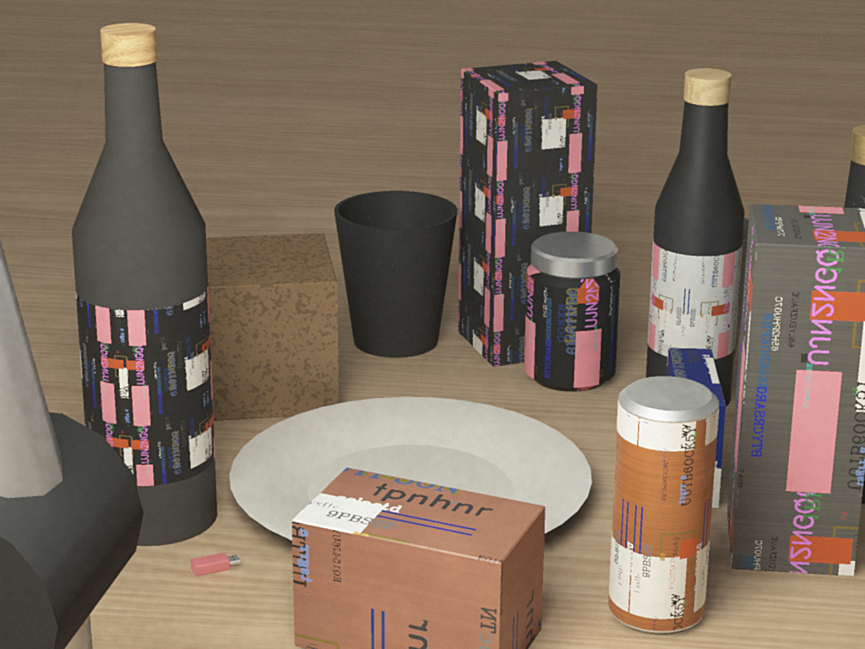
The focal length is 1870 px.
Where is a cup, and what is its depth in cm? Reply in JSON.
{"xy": [395, 269], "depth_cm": 133.5}
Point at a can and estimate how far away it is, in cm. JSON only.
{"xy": [662, 504], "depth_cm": 98.4}
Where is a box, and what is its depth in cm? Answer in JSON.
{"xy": [800, 393], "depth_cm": 104.0}
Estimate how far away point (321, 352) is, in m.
1.261
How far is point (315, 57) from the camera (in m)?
2.200
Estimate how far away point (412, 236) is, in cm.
132.4
